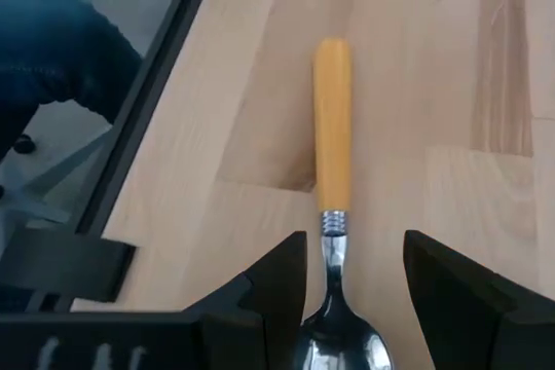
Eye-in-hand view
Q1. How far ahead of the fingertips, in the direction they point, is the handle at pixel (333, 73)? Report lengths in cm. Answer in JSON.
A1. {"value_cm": 7.5}

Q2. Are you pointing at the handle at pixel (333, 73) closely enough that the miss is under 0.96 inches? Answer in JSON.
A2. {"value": false}

